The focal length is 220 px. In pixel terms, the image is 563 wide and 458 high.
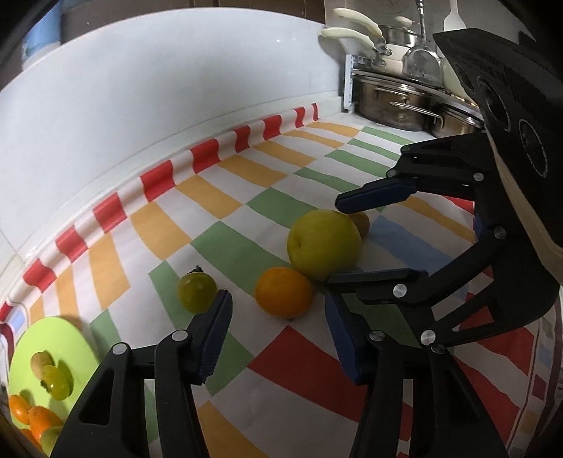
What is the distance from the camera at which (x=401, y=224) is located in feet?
0.611

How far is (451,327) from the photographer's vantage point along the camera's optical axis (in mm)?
62

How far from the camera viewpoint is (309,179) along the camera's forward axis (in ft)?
0.805

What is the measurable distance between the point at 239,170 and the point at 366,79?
1.308 feet

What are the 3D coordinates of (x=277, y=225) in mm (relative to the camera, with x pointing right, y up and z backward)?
(-2, 13, -194)

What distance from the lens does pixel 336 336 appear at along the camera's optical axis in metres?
0.093

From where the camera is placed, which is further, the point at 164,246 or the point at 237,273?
the point at 164,246

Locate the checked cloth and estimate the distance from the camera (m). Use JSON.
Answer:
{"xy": [246, 197], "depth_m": 0.226}

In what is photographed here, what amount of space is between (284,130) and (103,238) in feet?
1.106

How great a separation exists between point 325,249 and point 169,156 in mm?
229

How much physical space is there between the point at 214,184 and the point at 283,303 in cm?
18.5

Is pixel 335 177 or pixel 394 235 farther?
pixel 335 177

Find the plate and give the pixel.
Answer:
[70,338]

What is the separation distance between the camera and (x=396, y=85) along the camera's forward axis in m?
0.337

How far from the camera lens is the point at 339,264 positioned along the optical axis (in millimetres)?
127

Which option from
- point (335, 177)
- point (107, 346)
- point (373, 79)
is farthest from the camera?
point (373, 79)

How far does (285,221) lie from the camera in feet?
0.647

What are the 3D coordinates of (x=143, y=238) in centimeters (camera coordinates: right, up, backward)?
(-14.0, 0.1, -19.3)

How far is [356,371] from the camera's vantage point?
6.4 centimetres
